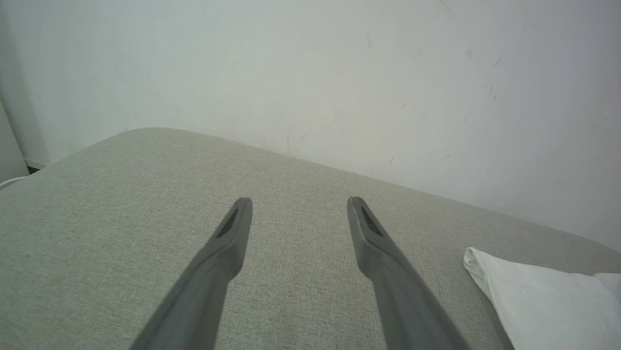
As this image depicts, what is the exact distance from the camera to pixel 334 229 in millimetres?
293

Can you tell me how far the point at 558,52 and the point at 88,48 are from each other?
1029 mm

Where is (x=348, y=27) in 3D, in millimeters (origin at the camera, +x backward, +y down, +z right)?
(-468, -293, 75)

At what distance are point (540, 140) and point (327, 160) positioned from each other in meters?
0.502

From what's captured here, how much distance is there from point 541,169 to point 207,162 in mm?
760

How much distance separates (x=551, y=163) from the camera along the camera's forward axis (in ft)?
1.865

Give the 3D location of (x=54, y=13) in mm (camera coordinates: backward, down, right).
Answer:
(-499, -372, -588)

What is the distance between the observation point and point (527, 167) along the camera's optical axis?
1.904 feet

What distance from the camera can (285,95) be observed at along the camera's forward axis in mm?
549

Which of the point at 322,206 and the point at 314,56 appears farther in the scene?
the point at 314,56

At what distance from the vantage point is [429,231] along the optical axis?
12.90 inches

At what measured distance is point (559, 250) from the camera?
367mm

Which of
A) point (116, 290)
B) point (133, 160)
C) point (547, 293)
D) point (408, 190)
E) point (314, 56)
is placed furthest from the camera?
point (314, 56)

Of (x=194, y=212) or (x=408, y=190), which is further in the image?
(x=408, y=190)

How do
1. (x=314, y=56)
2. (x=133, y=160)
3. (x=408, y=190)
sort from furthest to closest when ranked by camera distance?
1. (x=314, y=56)
2. (x=408, y=190)
3. (x=133, y=160)

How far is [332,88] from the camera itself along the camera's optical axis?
20.91 inches

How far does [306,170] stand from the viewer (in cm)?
41.6

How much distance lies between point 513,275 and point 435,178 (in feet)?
1.235

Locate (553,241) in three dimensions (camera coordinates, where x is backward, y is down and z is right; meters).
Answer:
(-0.387, 0.111, 0.402)

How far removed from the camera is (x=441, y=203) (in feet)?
1.339

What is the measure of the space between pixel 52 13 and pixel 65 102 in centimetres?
22.2

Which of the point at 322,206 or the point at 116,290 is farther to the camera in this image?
the point at 322,206

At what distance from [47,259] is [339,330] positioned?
0.255 metres
